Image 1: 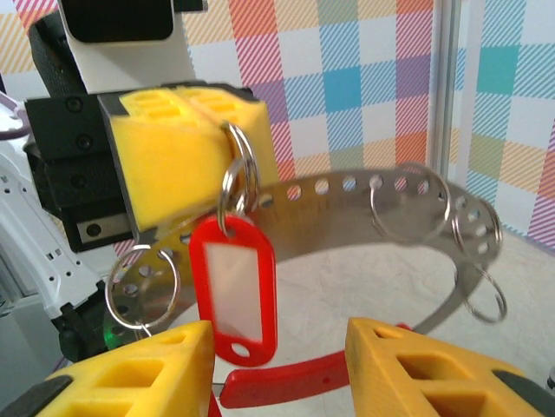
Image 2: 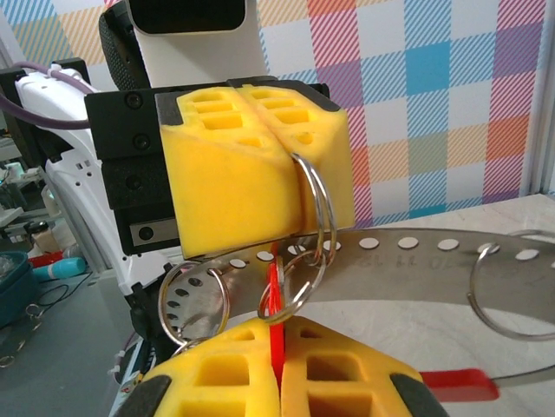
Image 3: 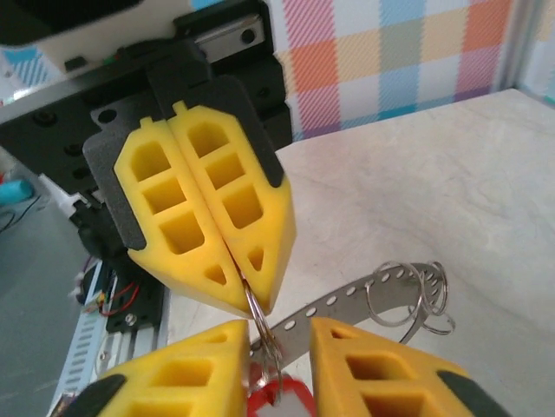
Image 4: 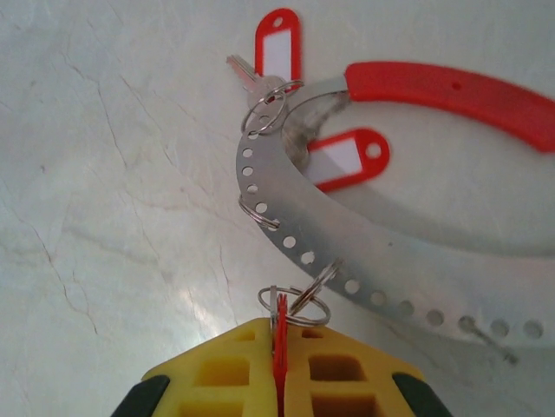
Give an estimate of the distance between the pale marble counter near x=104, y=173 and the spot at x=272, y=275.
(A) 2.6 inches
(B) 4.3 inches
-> B
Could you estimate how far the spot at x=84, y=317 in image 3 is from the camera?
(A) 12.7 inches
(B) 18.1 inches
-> B
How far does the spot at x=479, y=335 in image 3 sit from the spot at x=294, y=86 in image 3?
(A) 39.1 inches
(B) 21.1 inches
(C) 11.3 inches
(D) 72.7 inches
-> B
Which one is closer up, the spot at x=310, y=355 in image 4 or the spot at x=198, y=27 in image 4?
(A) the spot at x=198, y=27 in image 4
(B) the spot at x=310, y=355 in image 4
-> B
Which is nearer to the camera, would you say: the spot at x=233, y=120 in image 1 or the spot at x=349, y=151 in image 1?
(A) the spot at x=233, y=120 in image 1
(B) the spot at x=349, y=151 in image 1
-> A
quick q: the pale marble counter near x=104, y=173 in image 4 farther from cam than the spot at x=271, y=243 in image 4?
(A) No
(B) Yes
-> B
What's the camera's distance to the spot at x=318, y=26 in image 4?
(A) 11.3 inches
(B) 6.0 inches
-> B
